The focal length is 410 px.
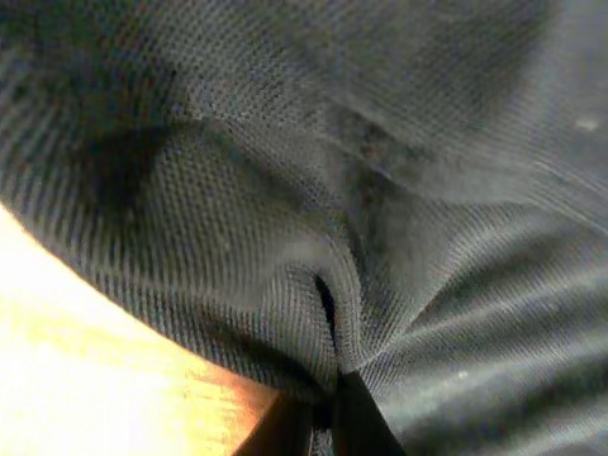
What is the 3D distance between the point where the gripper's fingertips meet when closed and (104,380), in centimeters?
5.9

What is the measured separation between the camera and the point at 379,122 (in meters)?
0.080

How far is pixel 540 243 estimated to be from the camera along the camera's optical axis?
3.74 inches

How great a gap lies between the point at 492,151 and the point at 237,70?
0.052 metres

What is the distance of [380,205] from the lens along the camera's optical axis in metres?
0.087

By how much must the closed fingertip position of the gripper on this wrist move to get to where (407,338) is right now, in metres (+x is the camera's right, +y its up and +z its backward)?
(0.022, 0.005, -0.009)

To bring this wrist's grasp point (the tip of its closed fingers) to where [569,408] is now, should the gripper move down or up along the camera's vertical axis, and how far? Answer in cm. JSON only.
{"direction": "down", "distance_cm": 2.5}

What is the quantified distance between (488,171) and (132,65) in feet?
0.231

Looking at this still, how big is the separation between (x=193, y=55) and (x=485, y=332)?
0.096 m

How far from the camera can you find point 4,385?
11.0 centimetres

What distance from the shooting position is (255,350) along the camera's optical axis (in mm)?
92

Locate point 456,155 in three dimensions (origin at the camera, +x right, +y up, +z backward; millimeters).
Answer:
(31, 15, -82)

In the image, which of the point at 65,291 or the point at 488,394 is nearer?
the point at 65,291

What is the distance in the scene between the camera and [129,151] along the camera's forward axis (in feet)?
0.246

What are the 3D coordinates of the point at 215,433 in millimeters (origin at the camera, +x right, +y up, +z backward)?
(-27, -63, -126)

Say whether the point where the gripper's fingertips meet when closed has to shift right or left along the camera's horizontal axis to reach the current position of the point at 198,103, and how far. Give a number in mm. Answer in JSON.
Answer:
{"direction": "left", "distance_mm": 23}

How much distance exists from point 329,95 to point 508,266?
0.060m

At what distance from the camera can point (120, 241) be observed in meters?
0.077

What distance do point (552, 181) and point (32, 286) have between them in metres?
0.114

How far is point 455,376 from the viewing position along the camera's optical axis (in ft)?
0.375

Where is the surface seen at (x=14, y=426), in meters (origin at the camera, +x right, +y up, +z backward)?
(-0.083, -0.057, -0.121)

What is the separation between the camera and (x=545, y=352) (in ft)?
0.372

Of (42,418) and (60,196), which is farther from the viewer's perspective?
(42,418)

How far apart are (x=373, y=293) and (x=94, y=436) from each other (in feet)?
0.323

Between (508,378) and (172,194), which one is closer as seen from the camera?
(172,194)
